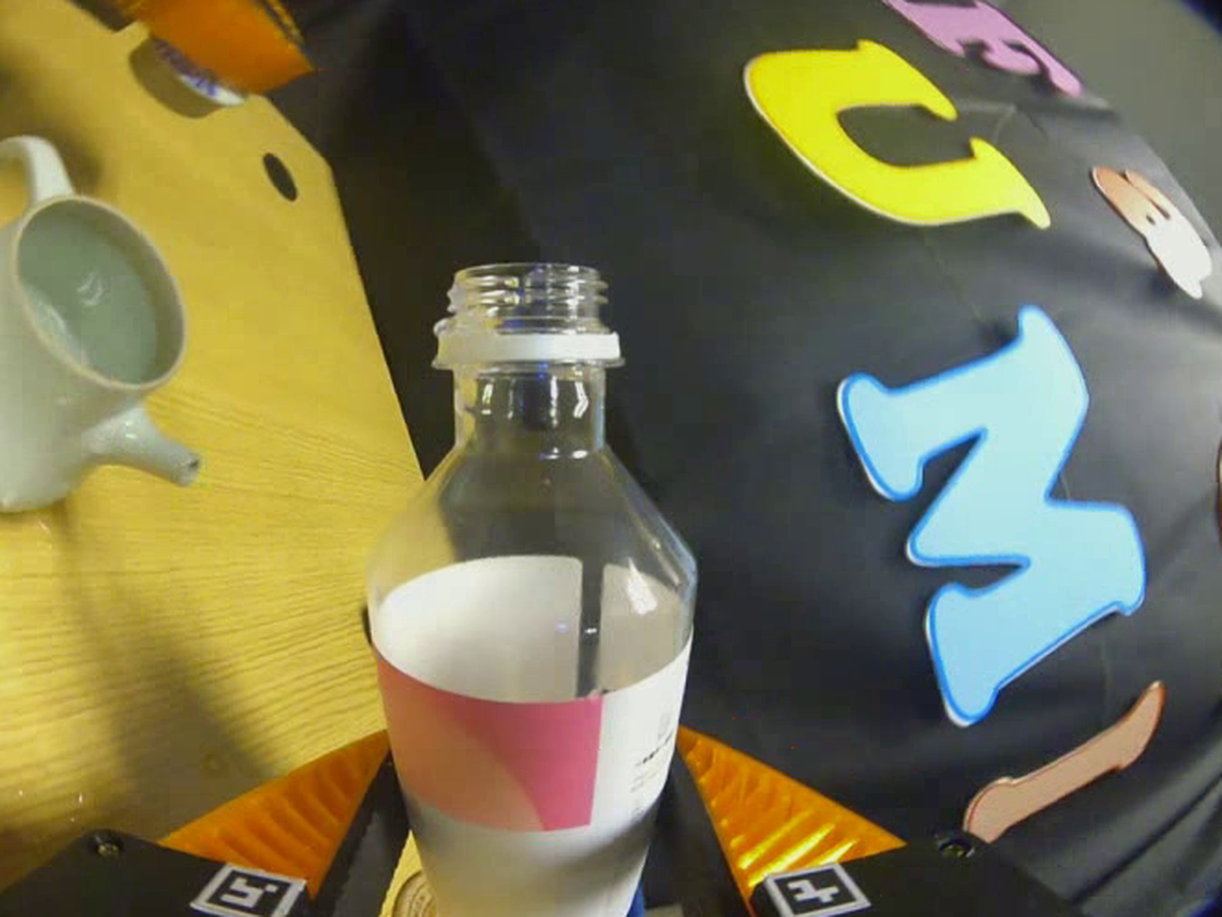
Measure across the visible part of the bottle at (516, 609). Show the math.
Real size ≈ 5.0 cm
Edges: (368, 609), (692, 609)
Apparent size = 692 - 368 = 324 px
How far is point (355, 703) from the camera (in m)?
0.267
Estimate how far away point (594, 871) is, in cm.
8.9
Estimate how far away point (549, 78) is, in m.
0.455
